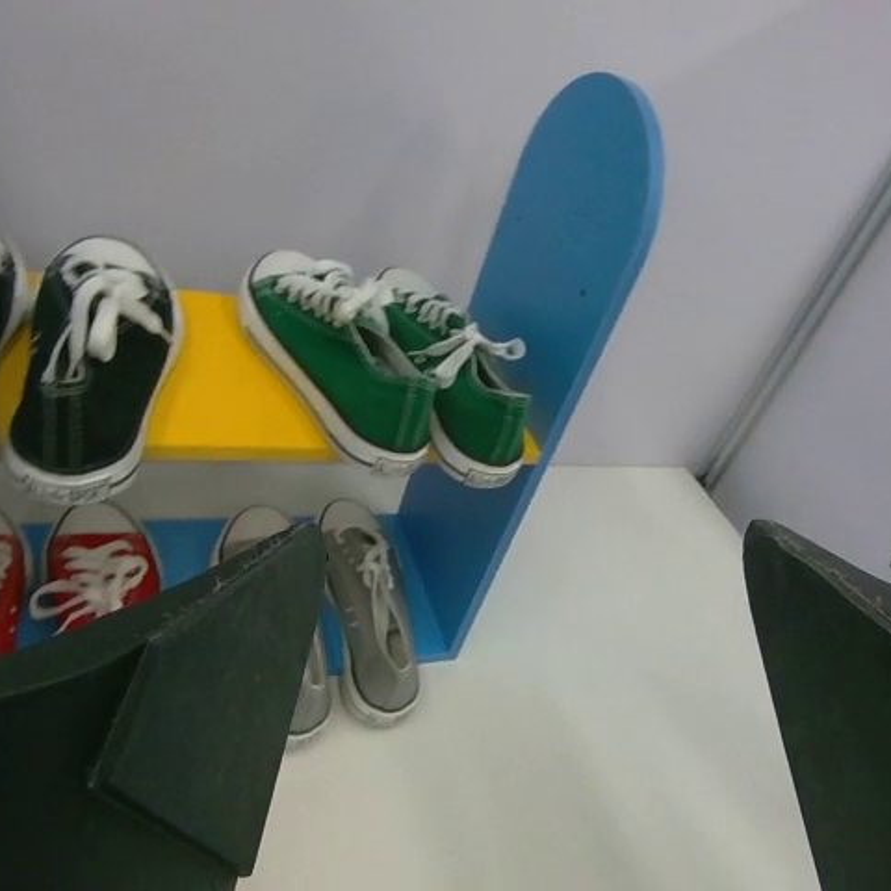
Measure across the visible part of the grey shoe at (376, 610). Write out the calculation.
True size ≈ 6.4 cm
Edges: (339, 615), (405, 607)
Size in pixels = √((405 - 339)² + (615 - 607)²) = 66 px
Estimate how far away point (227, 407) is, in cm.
49.4
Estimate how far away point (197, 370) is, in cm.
51.4
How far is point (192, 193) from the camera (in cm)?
64.0
